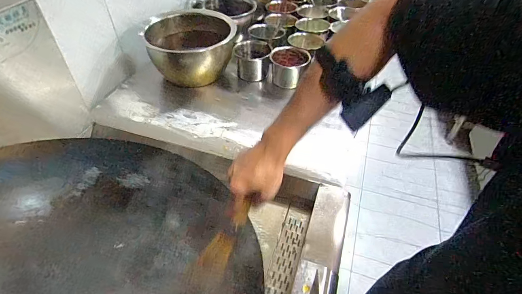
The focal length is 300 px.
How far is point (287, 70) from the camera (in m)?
1.012
